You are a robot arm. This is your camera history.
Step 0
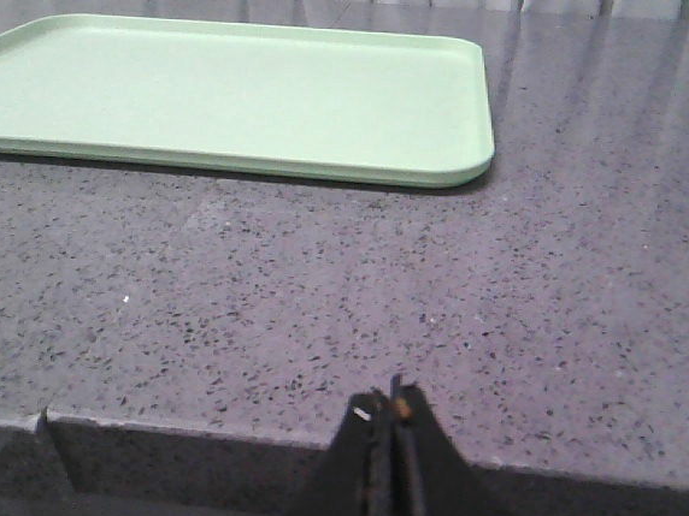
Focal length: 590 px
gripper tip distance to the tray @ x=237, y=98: 0.33 metres
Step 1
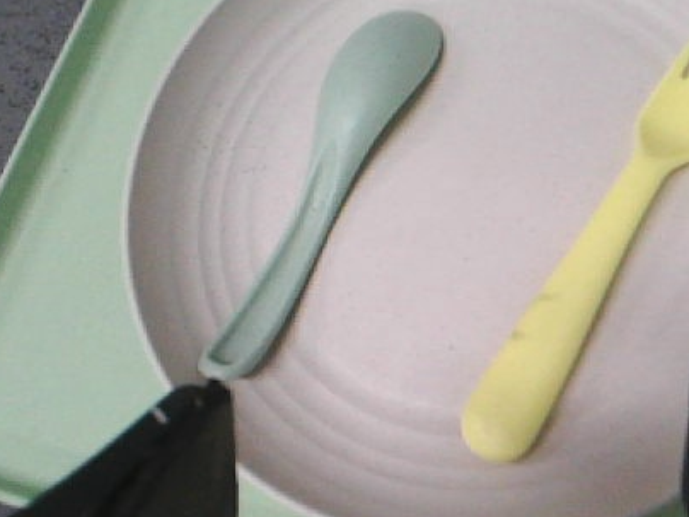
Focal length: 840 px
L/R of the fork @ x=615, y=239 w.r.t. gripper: Right
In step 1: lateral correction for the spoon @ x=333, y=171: Left 0.04 metres
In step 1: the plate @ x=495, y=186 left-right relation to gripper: Right
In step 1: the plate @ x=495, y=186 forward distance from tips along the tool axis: 0.17 metres
